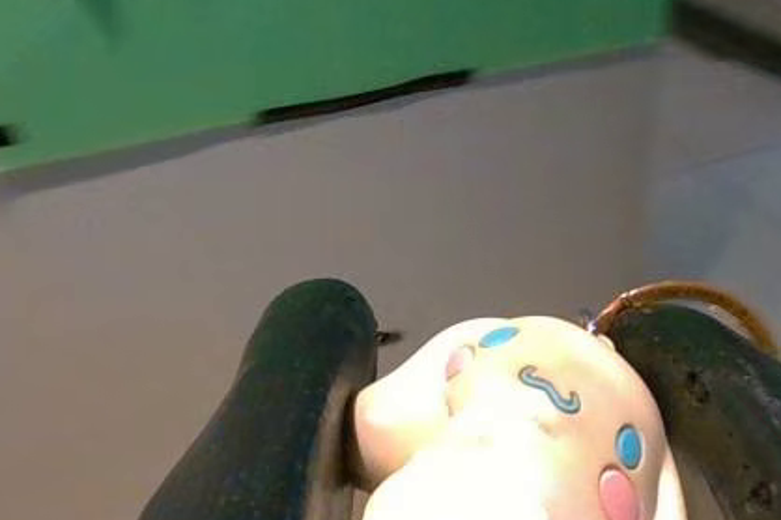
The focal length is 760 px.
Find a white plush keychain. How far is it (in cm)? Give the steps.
Location: (518, 476)
Edge pixels: (363, 518), (684, 518)
Apparent size = 684 - 363 = 321 px
Actual size: about 3.2 cm
Depth = focal length * actual size / apparent size = 760 * 3.2 / 321 = 7.6 cm
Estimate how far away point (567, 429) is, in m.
0.074
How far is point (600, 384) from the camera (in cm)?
7.7
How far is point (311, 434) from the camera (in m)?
0.066
